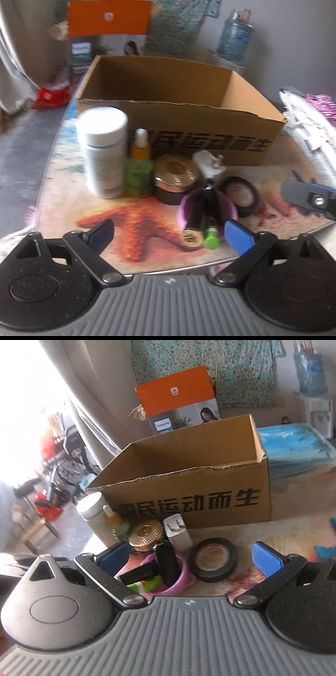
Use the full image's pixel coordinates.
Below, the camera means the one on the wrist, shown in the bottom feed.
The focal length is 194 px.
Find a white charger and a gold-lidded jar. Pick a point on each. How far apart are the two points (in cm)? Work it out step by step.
White charger: at (178, 533), depth ~ 25.7 cm
Gold-lidded jar: at (145, 534), depth ~ 28.0 cm
Gap across the image ~ 5.2 cm
Depth gap = 28.0 - 25.7 = 2.3 cm
Straight-line distance = sqrt(gap across the image**2 + depth gap**2) = sqrt(5.2**2 + 2.3**2) = 5.7 cm
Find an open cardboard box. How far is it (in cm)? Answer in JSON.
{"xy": [195, 500], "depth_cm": 28.0}
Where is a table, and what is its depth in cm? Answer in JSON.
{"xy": [330, 505], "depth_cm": 26.0}
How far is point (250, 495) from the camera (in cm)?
25.5
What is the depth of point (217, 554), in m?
0.257
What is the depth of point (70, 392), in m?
1.009
